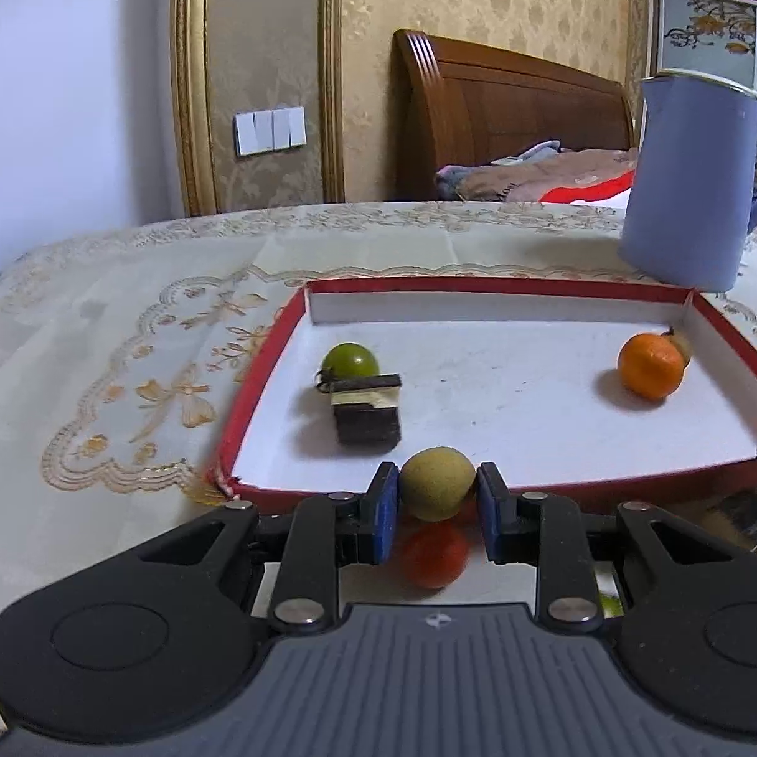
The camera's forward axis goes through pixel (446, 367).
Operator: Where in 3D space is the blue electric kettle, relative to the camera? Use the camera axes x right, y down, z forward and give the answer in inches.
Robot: [10.5, -6.1, 16.4]
